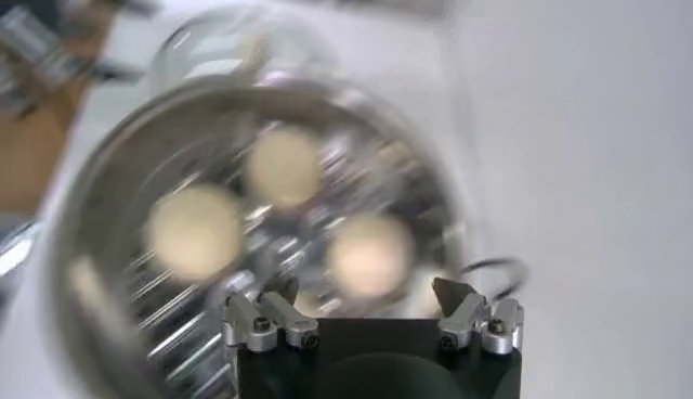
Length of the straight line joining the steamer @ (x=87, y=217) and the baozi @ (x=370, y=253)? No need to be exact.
About 22 cm.
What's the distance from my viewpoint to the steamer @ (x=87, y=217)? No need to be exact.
About 26 cm.
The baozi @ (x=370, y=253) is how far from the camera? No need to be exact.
About 30 cm.
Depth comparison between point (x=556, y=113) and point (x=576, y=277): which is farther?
Point (x=556, y=113).
